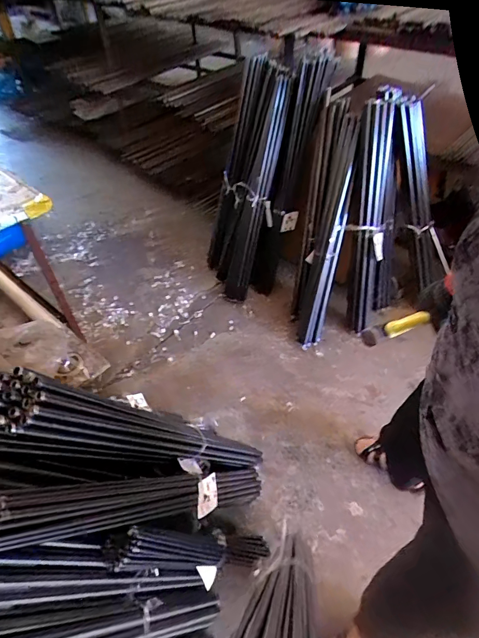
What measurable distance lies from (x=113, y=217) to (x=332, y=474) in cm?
170.5

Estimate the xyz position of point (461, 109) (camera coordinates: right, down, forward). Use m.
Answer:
(0.974, -0.922, 1.747)

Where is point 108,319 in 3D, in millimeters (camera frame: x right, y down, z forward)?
(-572, 1, 1736)

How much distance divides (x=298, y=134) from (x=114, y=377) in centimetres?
116.2

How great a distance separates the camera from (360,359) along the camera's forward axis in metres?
1.539

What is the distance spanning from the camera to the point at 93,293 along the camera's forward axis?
1.849m

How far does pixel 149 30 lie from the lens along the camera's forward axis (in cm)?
209.1

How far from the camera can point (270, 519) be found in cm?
117.4

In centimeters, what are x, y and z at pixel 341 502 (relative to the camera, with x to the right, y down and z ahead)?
(30.9, 55.7, 120.4)

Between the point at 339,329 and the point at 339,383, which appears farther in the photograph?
the point at 339,329

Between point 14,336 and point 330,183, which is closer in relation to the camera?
point 14,336

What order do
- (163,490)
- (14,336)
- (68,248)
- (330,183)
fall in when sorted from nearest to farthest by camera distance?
(163,490) → (14,336) → (330,183) → (68,248)

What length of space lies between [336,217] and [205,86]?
4.061 ft

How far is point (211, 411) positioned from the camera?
1.413 meters

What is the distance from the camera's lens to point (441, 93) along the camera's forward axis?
1735mm

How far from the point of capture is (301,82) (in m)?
1.432

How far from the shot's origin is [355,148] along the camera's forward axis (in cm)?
136.2

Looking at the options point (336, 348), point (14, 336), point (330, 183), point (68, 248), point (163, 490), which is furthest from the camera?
point (68, 248)

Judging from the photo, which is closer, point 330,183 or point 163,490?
point 163,490

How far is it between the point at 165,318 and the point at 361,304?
0.834m

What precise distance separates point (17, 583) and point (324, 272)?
1.299 metres

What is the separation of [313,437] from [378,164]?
95.6 cm

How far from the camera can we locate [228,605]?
1016mm
